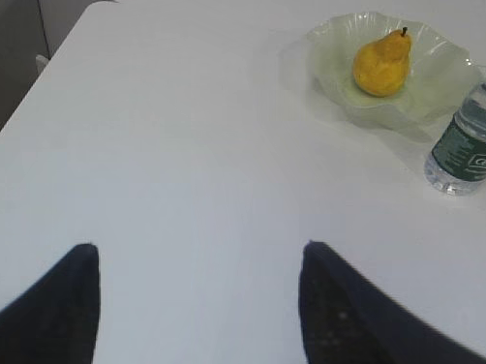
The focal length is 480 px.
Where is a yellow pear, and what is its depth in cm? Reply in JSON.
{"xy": [382, 61], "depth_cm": 58.6}
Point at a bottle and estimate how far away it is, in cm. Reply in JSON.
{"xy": [465, 155], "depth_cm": 47.9}
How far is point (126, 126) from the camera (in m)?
0.554
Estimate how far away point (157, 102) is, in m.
0.588
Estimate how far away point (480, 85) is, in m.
0.457
